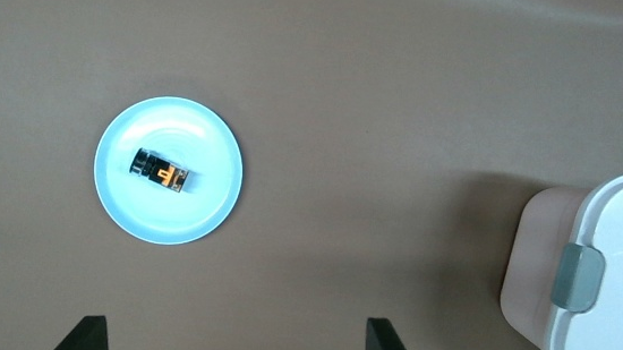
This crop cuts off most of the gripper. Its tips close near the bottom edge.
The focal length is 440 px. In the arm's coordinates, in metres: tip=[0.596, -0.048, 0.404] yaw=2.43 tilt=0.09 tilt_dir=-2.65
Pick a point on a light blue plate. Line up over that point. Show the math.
Light blue plate: at (176, 128)
Where the gripper would land: (247, 221)
Gap right in the image ~ -0.089 m
Gap up in the image ~ 0.123 m
Image right, in the arm's axes = (cos(yaw), sin(yaw)) = (cos(2.43), sin(2.43)) = (-0.757, 0.653)
Image up, in the arm's axes = (-sin(yaw), cos(yaw)) = (-0.653, -0.757)
Move = gap right * image right + gap up * image up = -0.089 * (-0.757, 0.653) + 0.123 * (-0.653, -0.757) = (-0.013, -0.151) m
New position = tip + move = (0.596, -0.048) + (-0.013, -0.151) = (0.583, -0.199) m
Length of the move = sqrt((-0.013)**2 + (-0.151)**2) = 0.152 m
Lined up before the move (within 0.02 m)? 0.152 >= 0.02, so no
